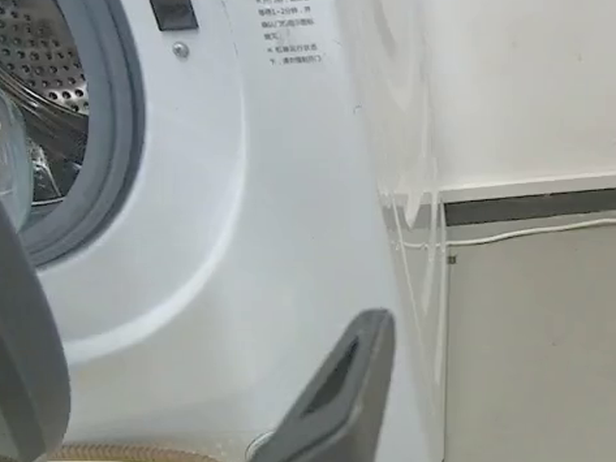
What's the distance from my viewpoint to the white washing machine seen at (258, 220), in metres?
0.459 metres.

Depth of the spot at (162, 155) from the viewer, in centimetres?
47.1 centimetres.

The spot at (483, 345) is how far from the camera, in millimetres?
803 millimetres.

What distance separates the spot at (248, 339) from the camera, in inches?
20.5 inches.

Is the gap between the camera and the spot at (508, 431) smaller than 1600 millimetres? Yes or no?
Yes.

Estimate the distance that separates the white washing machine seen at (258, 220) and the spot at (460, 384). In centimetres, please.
41.5 centimetres.

